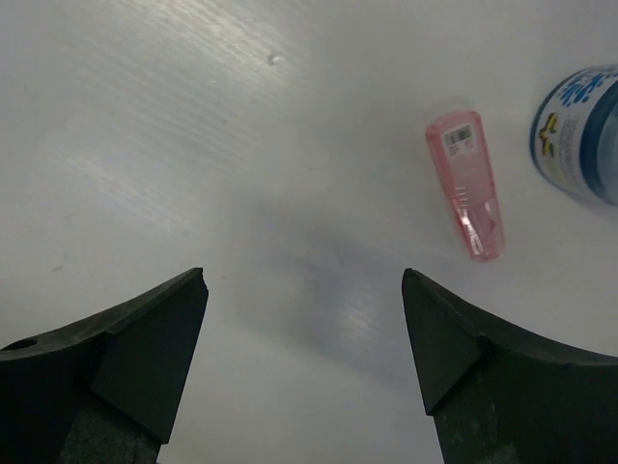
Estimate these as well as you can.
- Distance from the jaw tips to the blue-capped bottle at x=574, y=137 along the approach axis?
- Around 5.8 cm.
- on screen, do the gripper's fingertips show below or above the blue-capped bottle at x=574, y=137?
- Below.
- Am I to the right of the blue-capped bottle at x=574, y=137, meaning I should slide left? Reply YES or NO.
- NO.
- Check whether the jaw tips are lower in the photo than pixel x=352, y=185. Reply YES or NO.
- YES.
